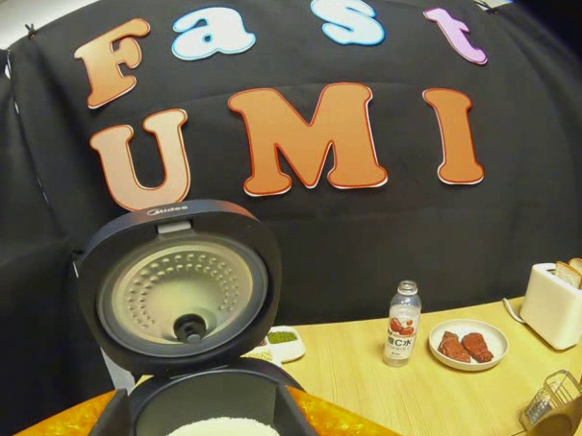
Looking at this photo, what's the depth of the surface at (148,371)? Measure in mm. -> 318 mm
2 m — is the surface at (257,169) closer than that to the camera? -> yes
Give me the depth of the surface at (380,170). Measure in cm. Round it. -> 73 cm
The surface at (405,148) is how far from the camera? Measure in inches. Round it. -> 28 in
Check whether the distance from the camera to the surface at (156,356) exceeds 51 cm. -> no
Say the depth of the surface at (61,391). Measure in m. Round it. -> 0.61 m
